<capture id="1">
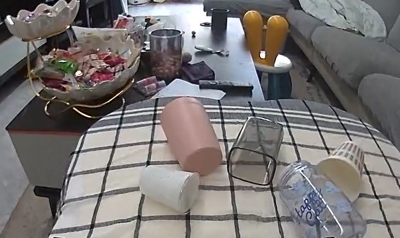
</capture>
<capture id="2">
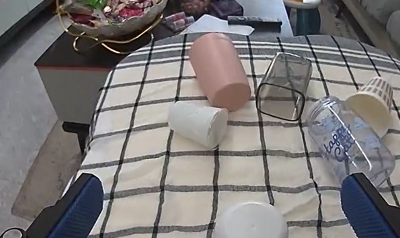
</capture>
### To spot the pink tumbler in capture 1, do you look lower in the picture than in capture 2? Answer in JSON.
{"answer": "yes"}

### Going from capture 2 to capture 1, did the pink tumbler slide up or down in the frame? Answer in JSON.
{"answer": "down"}

